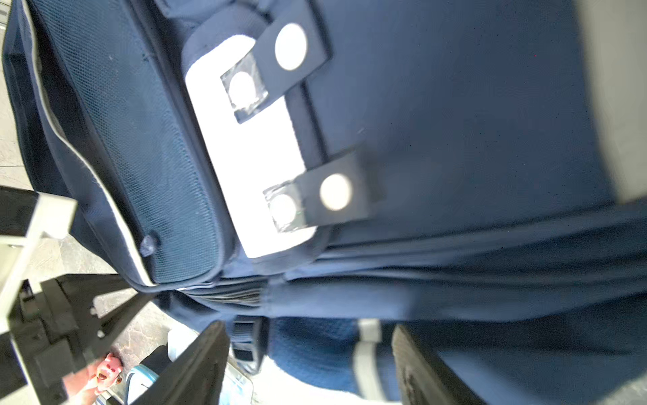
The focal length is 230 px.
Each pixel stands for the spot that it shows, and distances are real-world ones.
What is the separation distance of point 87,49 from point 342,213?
0.638 feet

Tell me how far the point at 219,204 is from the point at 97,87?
0.394ft

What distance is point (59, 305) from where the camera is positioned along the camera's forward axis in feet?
0.613

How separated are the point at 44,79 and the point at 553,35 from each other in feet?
0.919

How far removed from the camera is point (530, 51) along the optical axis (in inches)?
2.72

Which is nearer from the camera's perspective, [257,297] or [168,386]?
[168,386]

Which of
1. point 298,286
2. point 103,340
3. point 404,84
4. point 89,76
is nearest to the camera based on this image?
point 404,84

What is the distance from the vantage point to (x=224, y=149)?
0.120 m

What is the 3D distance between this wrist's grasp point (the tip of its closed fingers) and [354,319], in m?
0.036

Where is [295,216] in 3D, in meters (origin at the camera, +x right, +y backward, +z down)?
(-0.008, -0.112, 0.007)

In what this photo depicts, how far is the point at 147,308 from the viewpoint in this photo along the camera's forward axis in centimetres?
33.1

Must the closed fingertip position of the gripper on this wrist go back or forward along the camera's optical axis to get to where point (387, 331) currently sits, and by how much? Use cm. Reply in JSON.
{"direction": "forward", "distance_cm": 1.9}

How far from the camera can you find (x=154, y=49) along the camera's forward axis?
0.124m

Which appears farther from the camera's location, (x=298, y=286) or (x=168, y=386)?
(x=298, y=286)

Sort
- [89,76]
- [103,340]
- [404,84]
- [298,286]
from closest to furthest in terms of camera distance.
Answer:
[404,84], [298,286], [89,76], [103,340]

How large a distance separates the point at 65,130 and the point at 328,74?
20.3 cm

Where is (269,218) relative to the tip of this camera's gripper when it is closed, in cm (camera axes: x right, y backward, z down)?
(-2.1, -2.4, -4.2)

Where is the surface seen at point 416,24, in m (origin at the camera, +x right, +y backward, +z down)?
(0.036, -0.078, -0.057)

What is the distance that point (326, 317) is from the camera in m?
0.126

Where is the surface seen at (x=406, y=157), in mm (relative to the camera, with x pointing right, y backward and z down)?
(38, -92, -17)

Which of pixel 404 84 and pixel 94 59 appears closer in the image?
pixel 404 84

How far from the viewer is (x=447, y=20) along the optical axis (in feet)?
0.246

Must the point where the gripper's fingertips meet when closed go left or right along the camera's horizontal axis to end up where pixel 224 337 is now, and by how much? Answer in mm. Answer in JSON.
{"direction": "left", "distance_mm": 33}

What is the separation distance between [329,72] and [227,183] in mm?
74

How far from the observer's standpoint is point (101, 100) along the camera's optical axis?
158mm

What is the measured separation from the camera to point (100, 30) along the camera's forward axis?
0.137m

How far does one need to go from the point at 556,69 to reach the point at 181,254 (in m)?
0.198
